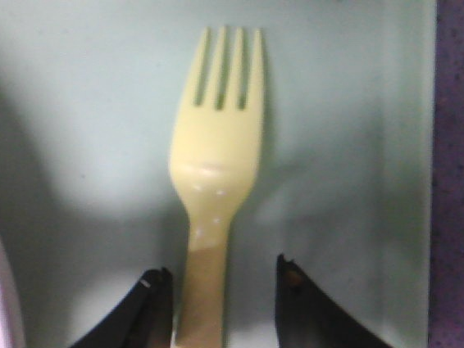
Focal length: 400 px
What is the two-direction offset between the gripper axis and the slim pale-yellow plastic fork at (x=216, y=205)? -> left 0.003 m, then up 0.023 m
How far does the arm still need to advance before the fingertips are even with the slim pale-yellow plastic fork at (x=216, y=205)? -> approx. 0.012 m
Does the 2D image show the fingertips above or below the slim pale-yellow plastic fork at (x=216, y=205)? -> below
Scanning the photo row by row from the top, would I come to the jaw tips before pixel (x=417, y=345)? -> yes
